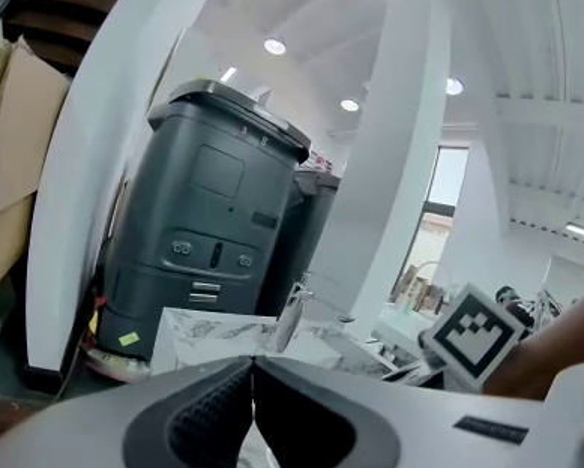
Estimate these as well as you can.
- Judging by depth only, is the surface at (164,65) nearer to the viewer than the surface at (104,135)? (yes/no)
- no
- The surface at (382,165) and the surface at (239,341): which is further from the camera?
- the surface at (382,165)
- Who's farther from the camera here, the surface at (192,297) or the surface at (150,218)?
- the surface at (192,297)
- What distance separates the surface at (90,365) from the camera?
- 48.6 centimeters
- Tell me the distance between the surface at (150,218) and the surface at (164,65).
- 143.0 centimeters
